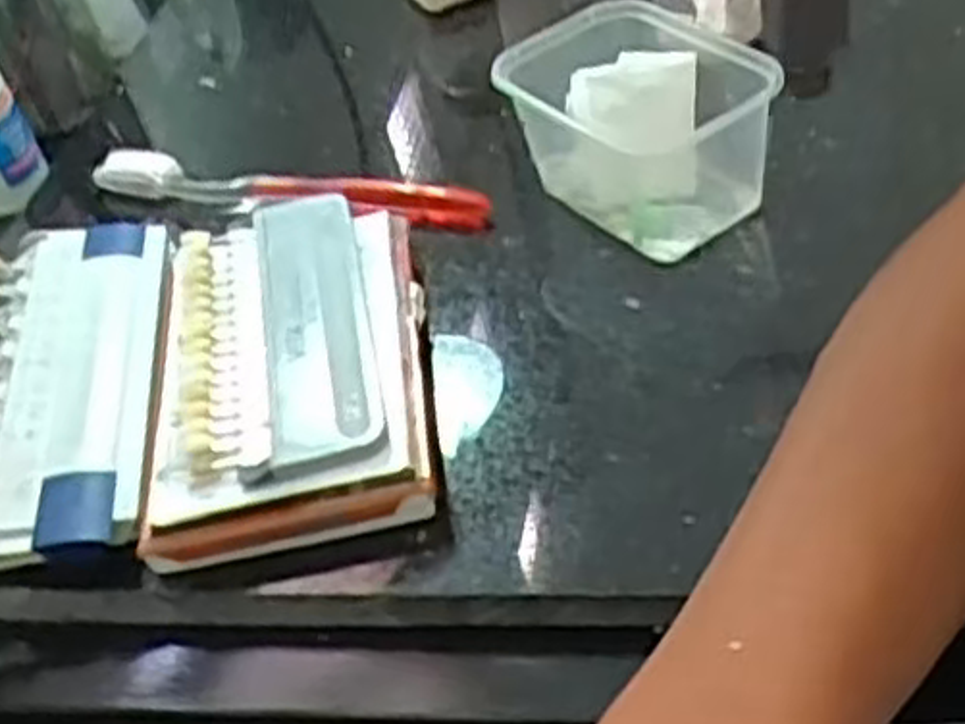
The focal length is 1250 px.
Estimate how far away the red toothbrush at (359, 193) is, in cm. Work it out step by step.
Edges: (94, 168), (492, 215)
Actual size across the view ≈ 17.5 cm
Size in pixels = √((492 - 94)² + (215 - 168)²) = 401 px
Distance = focal length · actual size / size in pixels = 1250 · 17.5 / 401 = 54.6 cm
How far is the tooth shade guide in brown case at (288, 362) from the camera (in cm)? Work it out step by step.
Edges: (288, 199), (288, 551)
Actual size across the view ≈ 12.7 cm
Size in pixels = 551 - 199 = 352 px
Distance = focal length · actual size / size in pixels = 1250 · 12.7 / 352 = 45.1 cm
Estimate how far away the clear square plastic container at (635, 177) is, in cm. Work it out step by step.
Edges: (491, 85), (784, 85)
Actual size across the view ≈ 11.9 cm
Size in pixels = 784 - 491 = 293 px
Distance = focal length · actual size / size in pixels = 1250 · 11.9 / 293 = 50.8 cm
